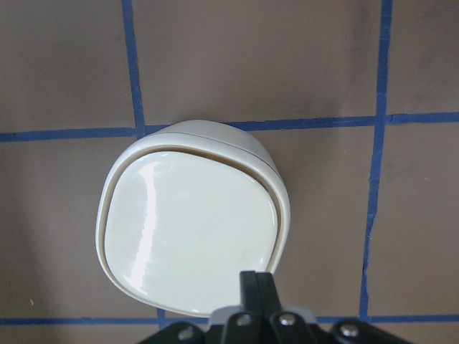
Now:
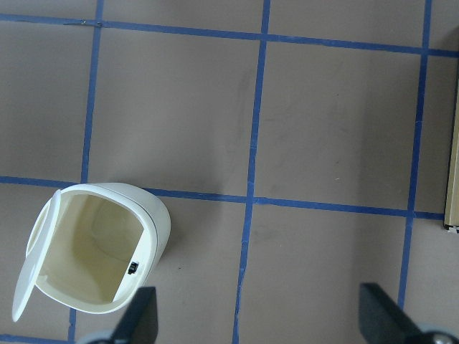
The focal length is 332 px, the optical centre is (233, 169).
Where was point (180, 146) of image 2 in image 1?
[271, 52]
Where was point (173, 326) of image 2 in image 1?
[285, 290]
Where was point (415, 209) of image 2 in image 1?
out of view
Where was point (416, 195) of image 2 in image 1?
out of view
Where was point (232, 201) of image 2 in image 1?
[353, 124]
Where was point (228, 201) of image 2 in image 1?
[348, 125]
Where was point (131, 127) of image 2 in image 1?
[194, 33]
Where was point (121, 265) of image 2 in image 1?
hidden
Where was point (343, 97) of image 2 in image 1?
out of view
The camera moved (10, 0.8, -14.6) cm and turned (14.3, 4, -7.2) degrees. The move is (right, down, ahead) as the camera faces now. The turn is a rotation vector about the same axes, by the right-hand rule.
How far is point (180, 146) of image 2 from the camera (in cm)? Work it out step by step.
In image 1: (271, 52)
Lens distortion: small
Corrected for the turn = (271, 52) rotated by (-14.3, -4, 7.2) degrees = (255, 143)
Shift in x = 255 - 180 = 75 px
Pixels from centre = 255 - 233 = 22 px
Depth = (focal length * move right - pixels from centre * move ahead) / shift = (332 * 10 - 22 * (-14.6)) / 75 = (3320 - (-321.2)) / 75 = 3641.2 / 75 = 48.5 cm
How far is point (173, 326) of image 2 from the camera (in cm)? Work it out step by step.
In image 1: (285, 290)
Lens distortion: small
Corrected for the turn = (285, 290) rotated by (-14.3, -4, 7.2) degrees = (244, 399)
Shift in y = 399 - 326 = 73 px
Pixels from centre = 399 - 169 = 230 px
Depth = (focal length * move down - pixels from centre * move ahead) / shift = (332 * 0.8 - 230 * (-14.6)) / 73 = (265.6 - (-3358)) / 73 = 3623.6 / 73 = 49.6 cm
